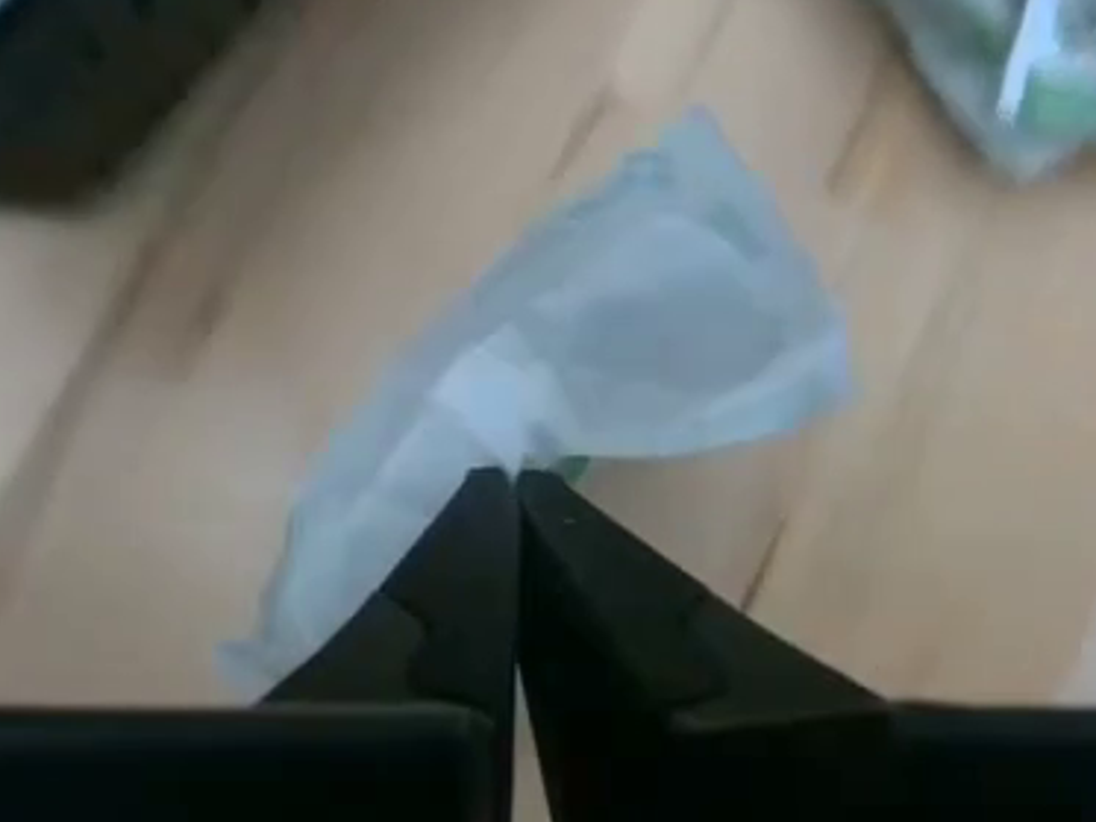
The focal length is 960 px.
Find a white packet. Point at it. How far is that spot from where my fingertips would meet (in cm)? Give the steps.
Where the fingertips would meet: pixel (518, 522), depth ~ 11.0 cm
White packet: pixel (642, 342), depth ~ 12.0 cm
Ahead = object depth - fingertip depth = 12.0 - 11.0 = 1.0 cm
Right of the fingertips ~ 1.7 cm
Down from the fingertips ~ -2.1 cm
Distance = sqrt(ahead**2 + right**2 + down**2) = sqrt(1.0**2 + 1.7**2 + (-2.1)**2) = 2.9 cm
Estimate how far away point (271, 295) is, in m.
0.13
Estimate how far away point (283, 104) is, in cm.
13.1
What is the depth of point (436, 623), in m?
0.07
